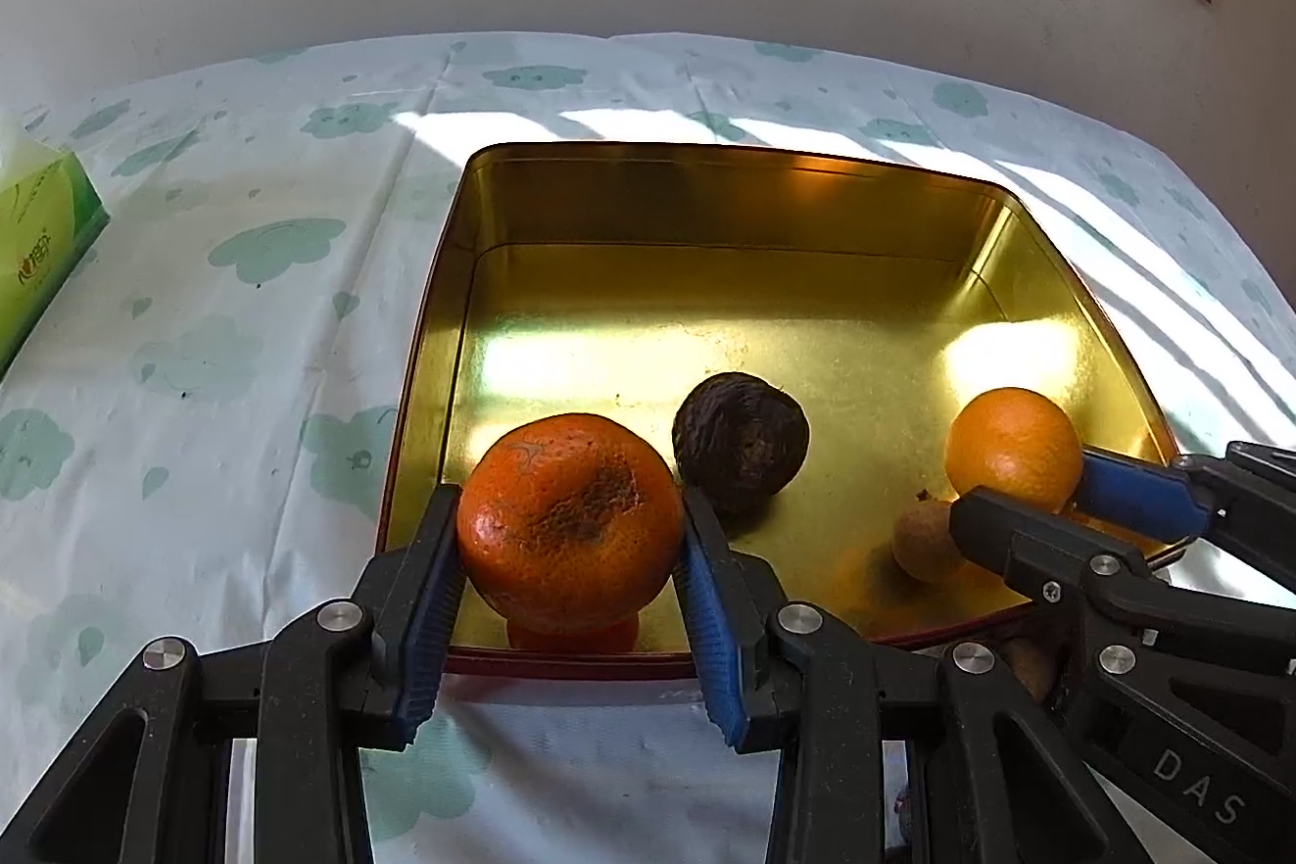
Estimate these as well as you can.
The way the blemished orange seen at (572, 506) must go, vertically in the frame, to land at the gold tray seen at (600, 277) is up.
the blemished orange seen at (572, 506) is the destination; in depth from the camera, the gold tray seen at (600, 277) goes closer
